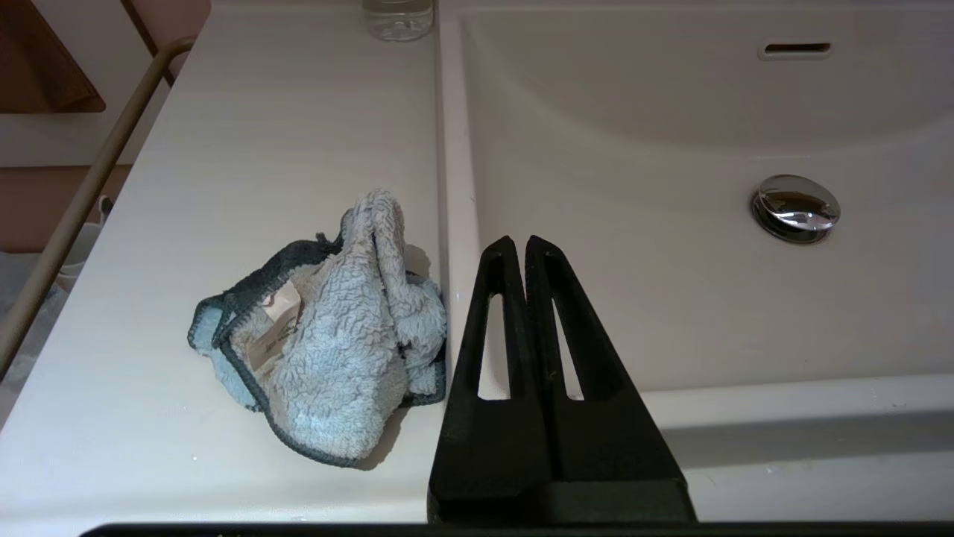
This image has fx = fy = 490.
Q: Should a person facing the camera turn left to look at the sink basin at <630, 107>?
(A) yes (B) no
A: A
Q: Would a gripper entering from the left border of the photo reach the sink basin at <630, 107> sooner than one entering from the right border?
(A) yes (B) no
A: B
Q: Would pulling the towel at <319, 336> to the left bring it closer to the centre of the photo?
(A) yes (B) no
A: B
